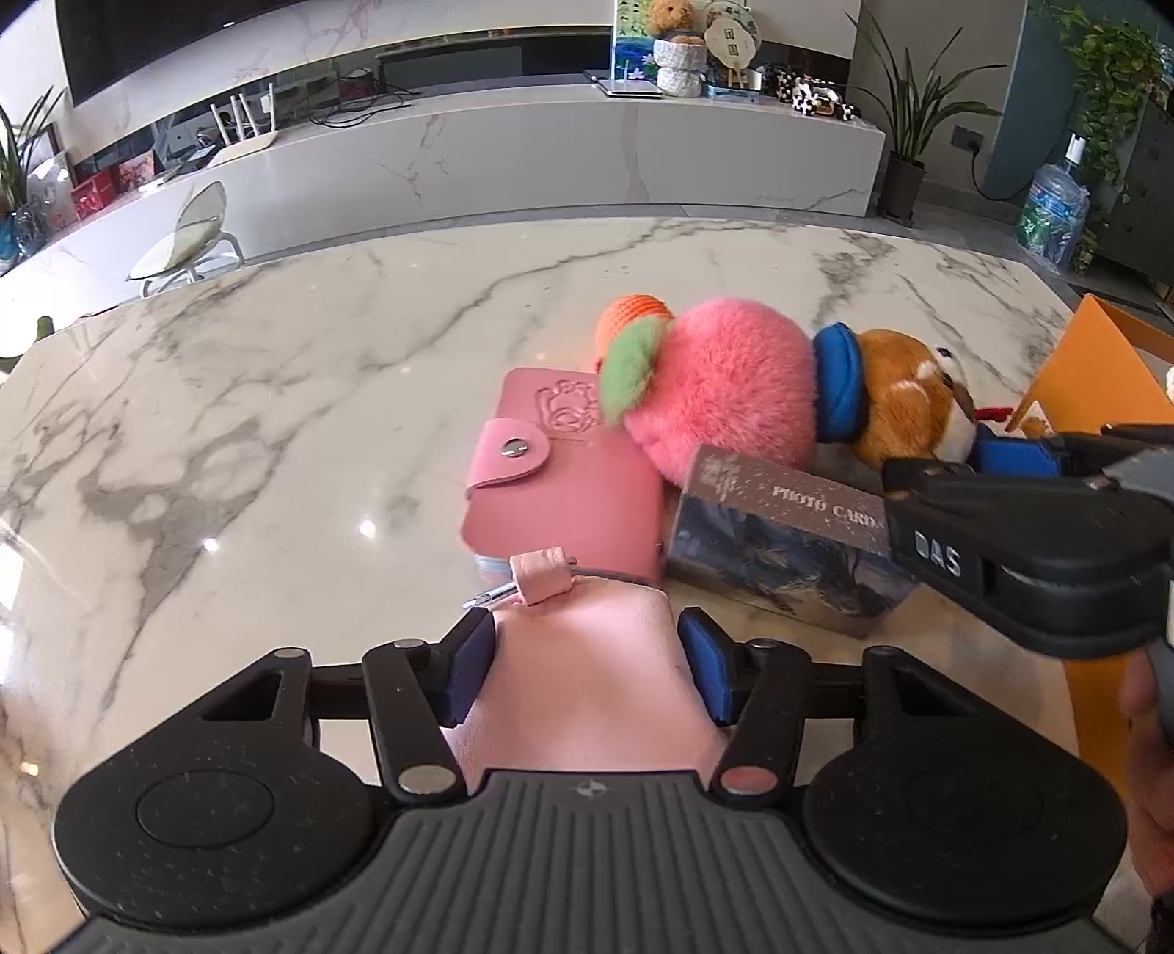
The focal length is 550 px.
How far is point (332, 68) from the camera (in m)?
1.026
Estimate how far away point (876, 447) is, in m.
0.182
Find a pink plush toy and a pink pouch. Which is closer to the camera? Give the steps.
Pink plush toy: at (723, 376), depth ≈ 18.5 cm
Pink pouch: at (552, 475), depth ≈ 20.8 cm
Comparison: 18.5 < 20.8
Answer: pink plush toy
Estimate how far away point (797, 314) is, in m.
0.319
